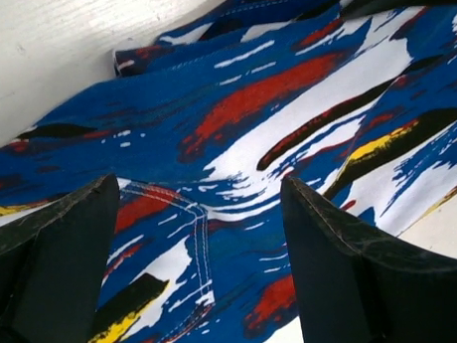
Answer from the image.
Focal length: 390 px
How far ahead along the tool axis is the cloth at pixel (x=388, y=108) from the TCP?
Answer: 12 cm
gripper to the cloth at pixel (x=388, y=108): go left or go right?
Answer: Right
